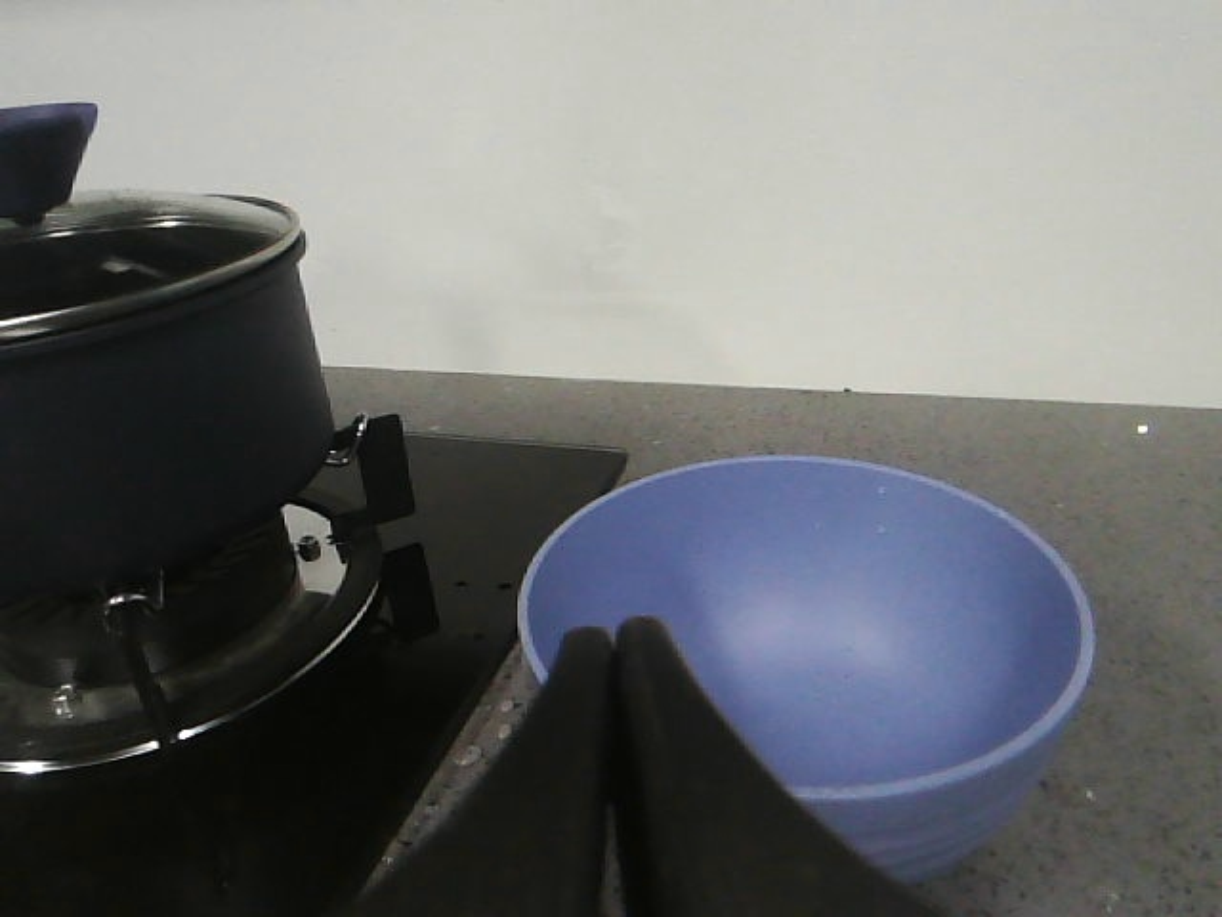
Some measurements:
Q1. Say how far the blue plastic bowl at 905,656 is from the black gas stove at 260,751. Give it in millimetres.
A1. 212 mm

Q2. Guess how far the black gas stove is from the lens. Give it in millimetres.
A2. 308 mm

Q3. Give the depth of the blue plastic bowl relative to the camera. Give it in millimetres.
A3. 300 mm

